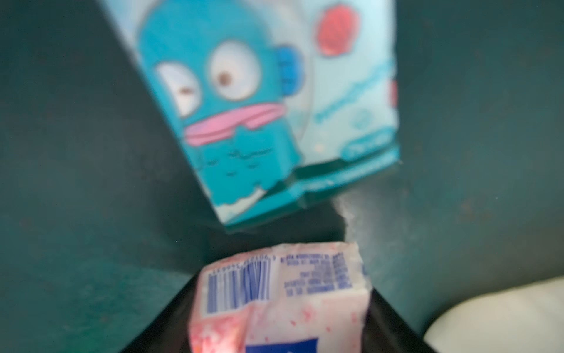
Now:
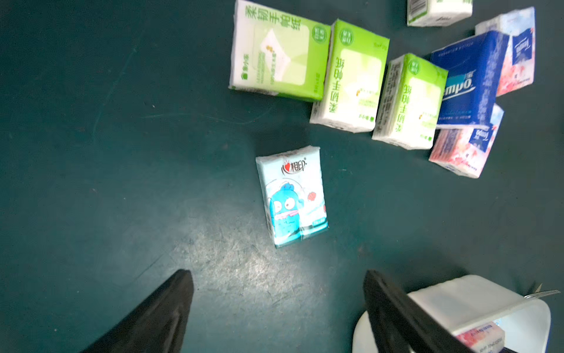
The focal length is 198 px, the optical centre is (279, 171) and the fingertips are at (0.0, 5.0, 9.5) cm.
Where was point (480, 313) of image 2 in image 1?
out of view
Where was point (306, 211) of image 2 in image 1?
[314, 106]
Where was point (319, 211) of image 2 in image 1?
[370, 103]
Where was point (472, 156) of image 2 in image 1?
out of view
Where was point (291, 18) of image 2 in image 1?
out of view
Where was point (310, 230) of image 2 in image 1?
[336, 177]
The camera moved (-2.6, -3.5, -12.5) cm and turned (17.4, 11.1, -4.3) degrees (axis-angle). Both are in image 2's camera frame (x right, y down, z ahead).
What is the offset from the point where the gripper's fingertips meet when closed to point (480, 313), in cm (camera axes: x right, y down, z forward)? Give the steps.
Same point in image 1: out of view, so can't triangulate
Depth ≈ 20.6 cm
Right of the camera ≈ 21.0 cm
Down from the camera ≈ 13.8 cm
From the fingertips = (right, down, depth) - fingertips = (21.0, 13.8, 20.6) - (0.0, 5.0, 9.5) = (21.0, 8.8, 11.1) cm
Between the fingers? no
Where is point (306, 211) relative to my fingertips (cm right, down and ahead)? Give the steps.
Same point in image 1: (314, 106)
Lens distortion: small
Corrected for the turn = (314, 106) rotated by (-17.4, -11.1, 4.3) degrees = (277, 170)
Parallax in y = 170 - 211 = -41 px
Pixels from centre = 170 - 171 = -1 px
Depth = (focal length × move down - pixels from centre × move ahead) / parallax = (198 × (-3.5) - (-1) × (-12.5)) / (-41) = (-693 - 12.5) / (-41) = -705.5 / (-41) = 17.2 cm
Right of the camera ≈ 2.3 cm
Down from the camera ≈ 3.2 cm
From the fingertips = (right, down, depth) - fingertips = (2.3, 3.2, 17.2) - (0.0, 5.0, 9.5) = (2.3, -1.8, 7.7) cm
Between the fingers? no
